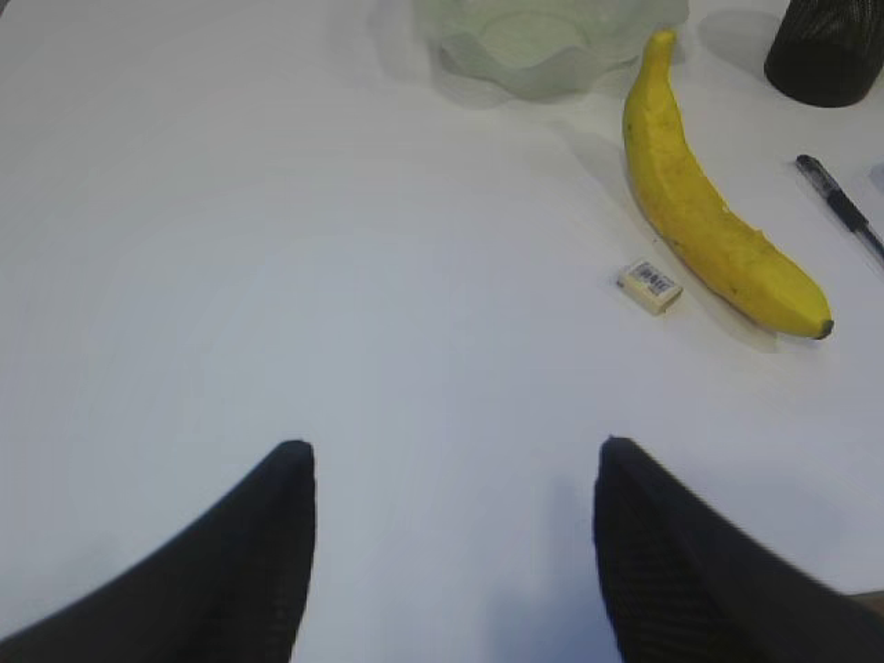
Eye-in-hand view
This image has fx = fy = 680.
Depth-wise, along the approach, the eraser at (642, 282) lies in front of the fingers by 285 millimetres.
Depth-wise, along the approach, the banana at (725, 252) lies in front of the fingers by 278 millimetres.
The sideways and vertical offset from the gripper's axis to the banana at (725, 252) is 159 millimetres right and 38 millimetres down.
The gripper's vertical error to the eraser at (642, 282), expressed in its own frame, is 58 millimetres down.
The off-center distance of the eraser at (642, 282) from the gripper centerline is 115 millimetres right.
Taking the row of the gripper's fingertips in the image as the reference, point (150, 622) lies below it.
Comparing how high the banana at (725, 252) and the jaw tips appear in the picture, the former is higher.
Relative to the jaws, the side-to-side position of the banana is 159 millimetres right.
